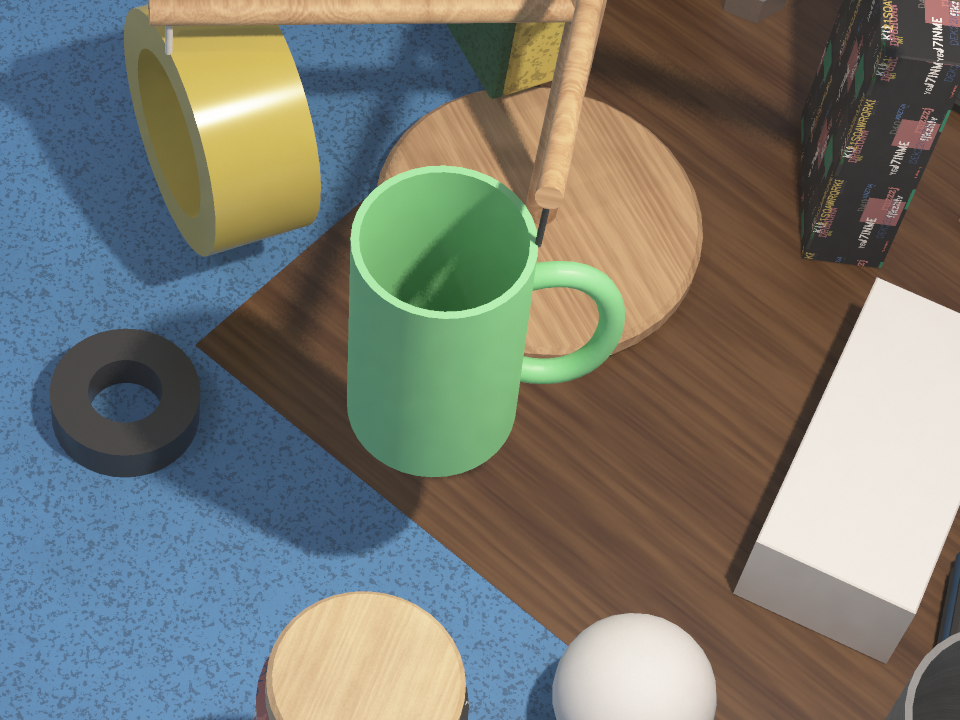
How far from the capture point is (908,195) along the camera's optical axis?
108.7 cm

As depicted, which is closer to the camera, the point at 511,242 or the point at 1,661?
the point at 511,242

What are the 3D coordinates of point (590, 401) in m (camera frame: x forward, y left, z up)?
(1.077, -0.050, -0.019)

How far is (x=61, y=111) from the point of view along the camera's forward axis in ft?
3.714

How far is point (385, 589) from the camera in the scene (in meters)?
1.014

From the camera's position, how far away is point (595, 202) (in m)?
1.121

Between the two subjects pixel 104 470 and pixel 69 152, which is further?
pixel 69 152

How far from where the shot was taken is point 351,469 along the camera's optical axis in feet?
3.425

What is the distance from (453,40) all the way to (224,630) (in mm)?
345

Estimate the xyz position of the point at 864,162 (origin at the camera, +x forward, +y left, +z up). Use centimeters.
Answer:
(106.9, -17.3, 8.9)

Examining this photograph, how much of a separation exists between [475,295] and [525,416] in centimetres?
15.3

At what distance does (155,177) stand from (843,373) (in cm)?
32.2

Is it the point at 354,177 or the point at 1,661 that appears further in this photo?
the point at 354,177

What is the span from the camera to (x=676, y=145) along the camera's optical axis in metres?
1.163

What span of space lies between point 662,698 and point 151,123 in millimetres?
350

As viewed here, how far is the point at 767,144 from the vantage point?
117.0 cm

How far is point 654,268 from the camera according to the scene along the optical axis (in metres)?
1.104
